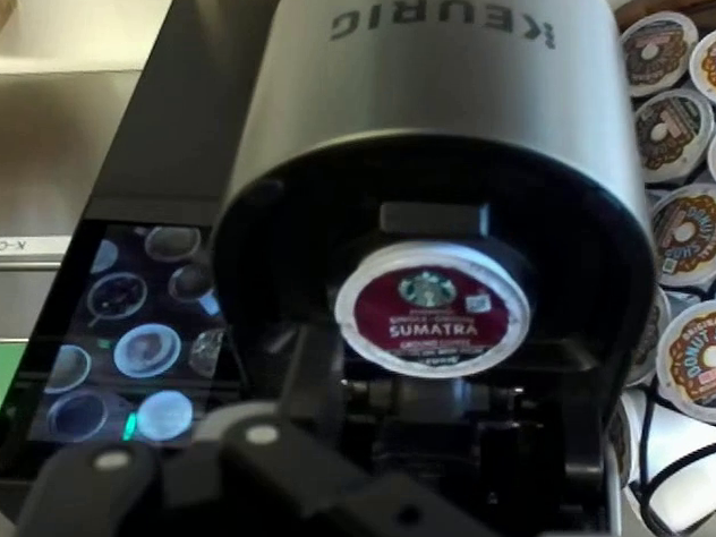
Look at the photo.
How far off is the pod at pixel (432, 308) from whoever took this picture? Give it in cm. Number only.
21.5

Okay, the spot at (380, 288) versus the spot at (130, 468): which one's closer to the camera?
spot at (130, 468)

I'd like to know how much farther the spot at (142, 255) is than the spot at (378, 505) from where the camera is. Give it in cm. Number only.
23.0

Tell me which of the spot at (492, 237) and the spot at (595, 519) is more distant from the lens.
spot at (595, 519)

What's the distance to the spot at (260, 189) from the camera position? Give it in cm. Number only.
19.8

